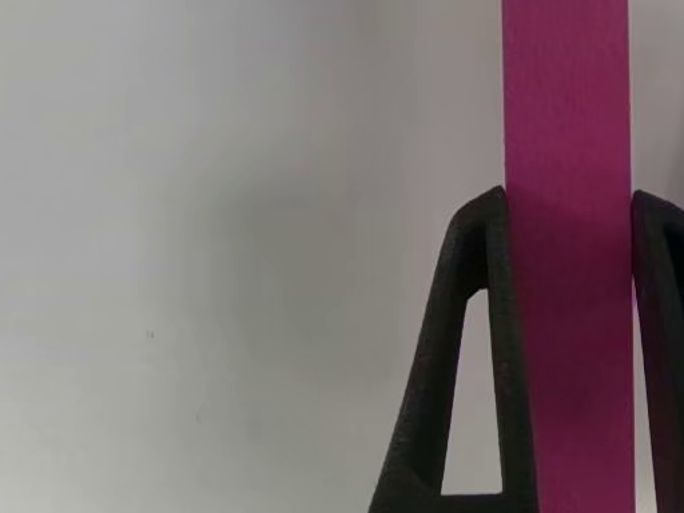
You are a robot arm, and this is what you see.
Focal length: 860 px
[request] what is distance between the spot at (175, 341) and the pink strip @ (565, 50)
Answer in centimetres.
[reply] ~9.5 cm.
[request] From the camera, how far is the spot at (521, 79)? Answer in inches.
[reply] ~4.4 in.
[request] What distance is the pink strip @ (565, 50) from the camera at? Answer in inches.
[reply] ~4.4 in.
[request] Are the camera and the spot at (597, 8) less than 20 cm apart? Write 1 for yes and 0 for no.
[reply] 1
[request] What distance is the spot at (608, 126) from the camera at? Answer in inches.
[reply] ~4.4 in.
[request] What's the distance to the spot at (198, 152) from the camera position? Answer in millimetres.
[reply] ~170 mm.
